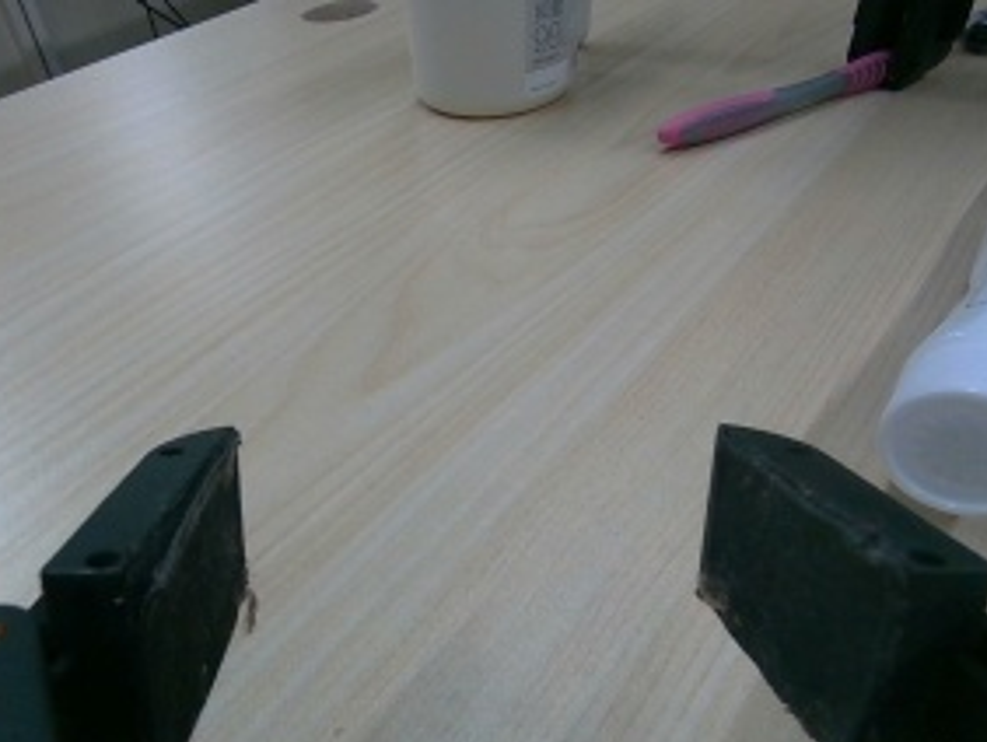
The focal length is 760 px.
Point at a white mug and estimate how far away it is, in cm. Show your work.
Position in the image: (491, 43)
Edges: (414, 57), (572, 57)
Span in pixels = 572 - 414 = 158 px
Real span ≈ 6.4 cm
Distance from the camera = focal length * real span / span in pixels = 760 * 6.4 / 158 = 30.8 cm
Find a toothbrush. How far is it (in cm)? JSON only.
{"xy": [715, 120], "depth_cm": 27.2}
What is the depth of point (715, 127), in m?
0.27
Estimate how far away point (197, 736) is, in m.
0.13
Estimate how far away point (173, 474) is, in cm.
8.5
